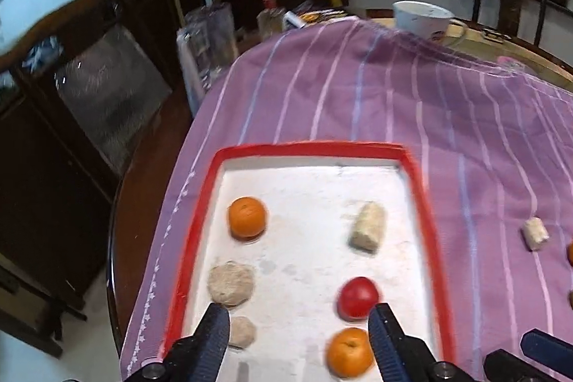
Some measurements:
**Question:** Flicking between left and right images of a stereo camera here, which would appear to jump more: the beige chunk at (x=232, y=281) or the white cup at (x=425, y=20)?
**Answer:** The beige chunk.

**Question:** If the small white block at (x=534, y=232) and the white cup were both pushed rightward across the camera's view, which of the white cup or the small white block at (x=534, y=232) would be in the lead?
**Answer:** The small white block.

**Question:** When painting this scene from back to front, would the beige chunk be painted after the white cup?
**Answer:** Yes.

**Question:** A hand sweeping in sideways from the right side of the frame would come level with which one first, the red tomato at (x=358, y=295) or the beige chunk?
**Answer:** The red tomato.

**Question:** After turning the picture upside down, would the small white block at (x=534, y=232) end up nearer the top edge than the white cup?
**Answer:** Yes.

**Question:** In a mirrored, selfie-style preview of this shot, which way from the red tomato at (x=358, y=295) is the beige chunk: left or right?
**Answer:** Right.

